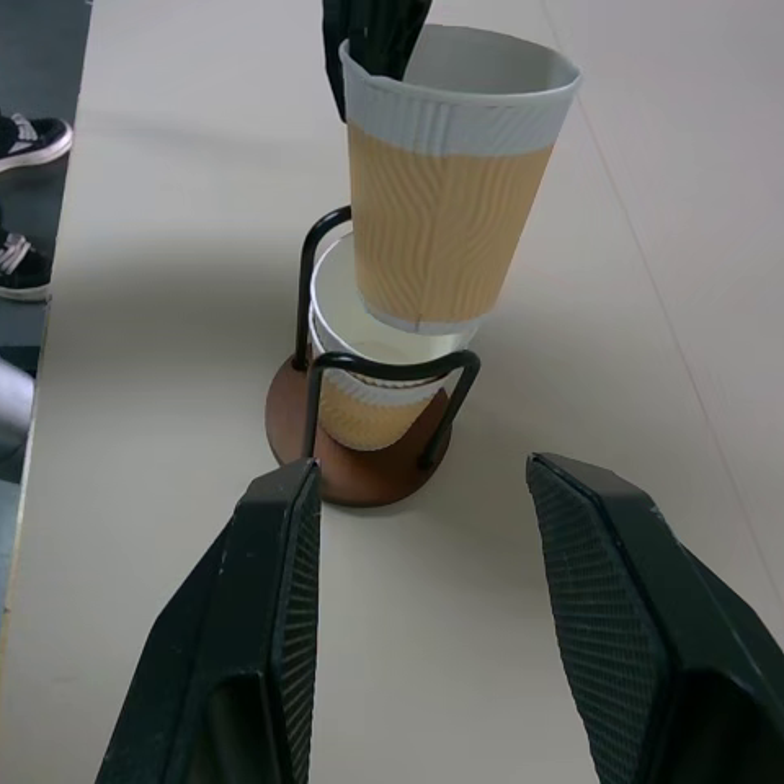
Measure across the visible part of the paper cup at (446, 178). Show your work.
True span ≈ 6.0 cm
Edge pixels: (351, 186), (542, 172)
Apparent span = √((542 − 351)² + (186 − 172)²) = 192 px
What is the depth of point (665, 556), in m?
0.069
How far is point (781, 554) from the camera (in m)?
0.357
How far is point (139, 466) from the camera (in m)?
0.332
